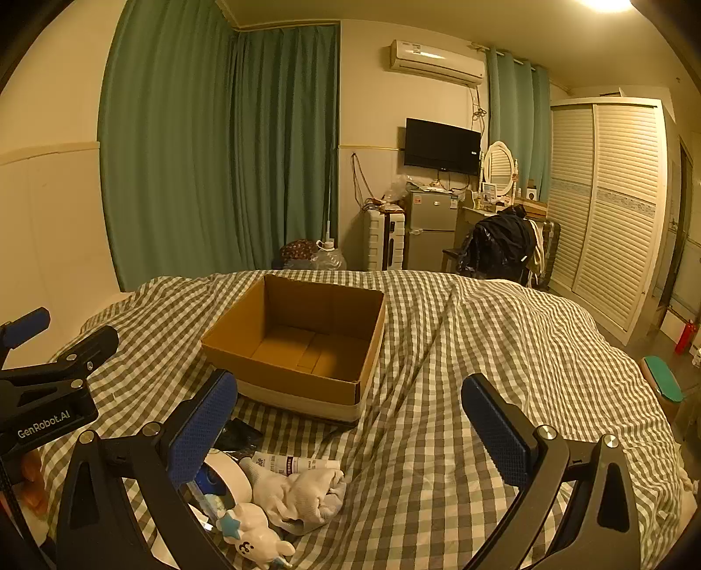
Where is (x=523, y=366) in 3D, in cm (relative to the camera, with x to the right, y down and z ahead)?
(23.4, 9.8, 30.2)

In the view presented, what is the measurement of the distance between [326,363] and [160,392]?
0.855ft

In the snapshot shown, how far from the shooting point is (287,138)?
2011 millimetres

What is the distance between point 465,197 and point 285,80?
1.912m

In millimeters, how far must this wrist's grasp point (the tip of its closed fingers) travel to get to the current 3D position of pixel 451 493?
135

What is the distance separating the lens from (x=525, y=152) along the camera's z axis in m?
1.999

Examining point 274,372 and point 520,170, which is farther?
point 520,170

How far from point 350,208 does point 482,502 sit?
7.534ft

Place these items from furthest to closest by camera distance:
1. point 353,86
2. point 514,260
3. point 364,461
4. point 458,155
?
point 458,155 > point 353,86 > point 514,260 > point 364,461

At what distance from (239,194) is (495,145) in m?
2.359

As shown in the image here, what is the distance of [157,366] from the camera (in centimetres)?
33.1

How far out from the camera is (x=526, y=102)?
1.763 metres

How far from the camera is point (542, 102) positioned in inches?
68.15

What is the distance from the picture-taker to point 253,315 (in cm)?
43.3

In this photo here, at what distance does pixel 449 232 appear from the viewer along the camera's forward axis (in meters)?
1.995

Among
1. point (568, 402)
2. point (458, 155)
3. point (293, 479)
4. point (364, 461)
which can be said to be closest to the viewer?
point (293, 479)

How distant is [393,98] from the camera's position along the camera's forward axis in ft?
6.074

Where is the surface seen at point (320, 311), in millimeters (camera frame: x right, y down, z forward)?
(-52, 30, 462)

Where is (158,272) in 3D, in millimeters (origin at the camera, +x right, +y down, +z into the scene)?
(-919, -103, 1058)

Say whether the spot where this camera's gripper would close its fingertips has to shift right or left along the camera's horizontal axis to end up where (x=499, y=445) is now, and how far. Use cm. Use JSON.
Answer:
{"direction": "right", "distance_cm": 4.9}

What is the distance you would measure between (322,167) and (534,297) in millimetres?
2036

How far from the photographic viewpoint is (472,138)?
1.962 m

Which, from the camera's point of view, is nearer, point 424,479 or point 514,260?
point 424,479

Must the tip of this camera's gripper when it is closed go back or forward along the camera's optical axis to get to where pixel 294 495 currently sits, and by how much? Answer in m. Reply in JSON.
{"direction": "forward", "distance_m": 0.060}

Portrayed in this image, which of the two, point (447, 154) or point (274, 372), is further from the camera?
point (447, 154)

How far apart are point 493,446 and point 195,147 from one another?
1.826 meters

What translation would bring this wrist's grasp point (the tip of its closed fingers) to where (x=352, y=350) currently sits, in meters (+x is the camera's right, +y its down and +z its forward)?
(0.003, 0.057, 0.321)
